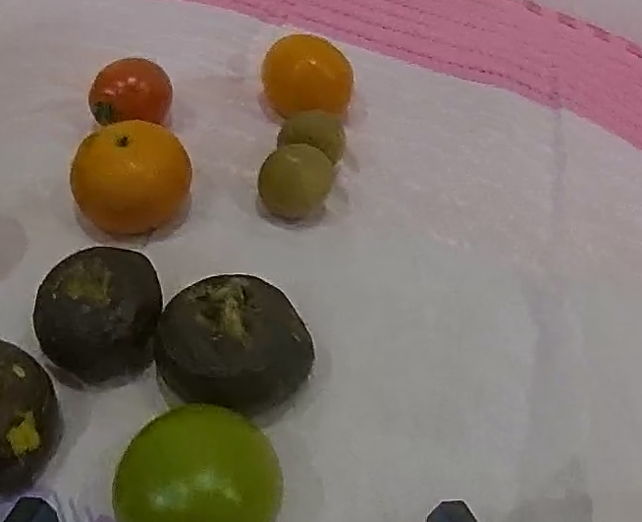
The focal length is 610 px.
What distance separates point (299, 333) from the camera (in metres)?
0.15

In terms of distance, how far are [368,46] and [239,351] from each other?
0.21 meters

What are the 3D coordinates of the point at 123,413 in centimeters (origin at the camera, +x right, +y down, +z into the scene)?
(-5.1, 3.9, 14.6)

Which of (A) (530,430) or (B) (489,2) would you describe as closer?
(A) (530,430)

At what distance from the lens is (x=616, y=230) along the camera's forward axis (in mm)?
233

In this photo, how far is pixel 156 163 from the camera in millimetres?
174

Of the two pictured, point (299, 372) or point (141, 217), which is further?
point (141, 217)

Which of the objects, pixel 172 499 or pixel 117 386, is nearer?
pixel 172 499

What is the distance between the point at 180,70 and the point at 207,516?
20.1 cm

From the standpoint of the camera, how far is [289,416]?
0.507ft

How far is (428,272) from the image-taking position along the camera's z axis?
7.74 inches

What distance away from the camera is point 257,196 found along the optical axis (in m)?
0.21

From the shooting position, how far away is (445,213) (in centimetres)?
21.7

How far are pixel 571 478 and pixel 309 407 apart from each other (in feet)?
0.26

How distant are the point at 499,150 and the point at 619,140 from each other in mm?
87

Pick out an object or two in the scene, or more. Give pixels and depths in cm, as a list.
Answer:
- small tomato [129, 91]: 20.3 cm
- cloth [533, 291]: 20.0 cm
- green fruit [197, 490]: 10.7 cm
- small orange fruit [307, 75]: 22.1 cm

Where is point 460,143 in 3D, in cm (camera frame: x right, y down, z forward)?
(5.9, -5.0, 24.8)

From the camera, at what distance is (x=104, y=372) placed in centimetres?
14.5
